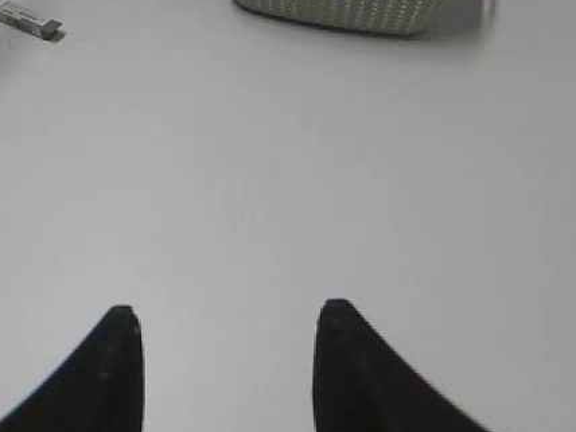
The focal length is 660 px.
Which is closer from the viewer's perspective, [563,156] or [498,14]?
[563,156]

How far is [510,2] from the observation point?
572 millimetres

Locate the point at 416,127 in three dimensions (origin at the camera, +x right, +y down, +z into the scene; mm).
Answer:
(90, -62, 472)

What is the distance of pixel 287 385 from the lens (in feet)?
1.132

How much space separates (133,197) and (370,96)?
190 millimetres

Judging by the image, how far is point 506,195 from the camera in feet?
1.436

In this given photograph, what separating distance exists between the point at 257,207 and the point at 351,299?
85mm

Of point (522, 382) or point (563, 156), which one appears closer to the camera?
point (522, 382)

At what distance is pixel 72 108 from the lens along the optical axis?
1.513 feet

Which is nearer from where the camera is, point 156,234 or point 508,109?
point 156,234

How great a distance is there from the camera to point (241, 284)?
381 millimetres

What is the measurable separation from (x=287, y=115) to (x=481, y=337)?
20.1 cm

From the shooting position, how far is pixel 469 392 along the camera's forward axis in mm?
351

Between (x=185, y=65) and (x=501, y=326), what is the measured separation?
290 mm

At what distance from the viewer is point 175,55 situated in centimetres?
50.4

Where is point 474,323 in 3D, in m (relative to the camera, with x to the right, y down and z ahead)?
(0.103, 0.060, 0.377)

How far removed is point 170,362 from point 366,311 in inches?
4.46

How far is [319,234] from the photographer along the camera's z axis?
40.8 cm

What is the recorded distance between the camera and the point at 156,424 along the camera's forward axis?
1.072ft

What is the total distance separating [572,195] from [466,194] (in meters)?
0.068

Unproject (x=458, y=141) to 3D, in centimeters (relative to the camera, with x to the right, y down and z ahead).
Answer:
(11.6, -5.1, 46.5)

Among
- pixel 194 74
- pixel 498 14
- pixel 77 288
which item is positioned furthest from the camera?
pixel 498 14

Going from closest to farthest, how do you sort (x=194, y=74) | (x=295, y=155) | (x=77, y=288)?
(x=77, y=288), (x=295, y=155), (x=194, y=74)
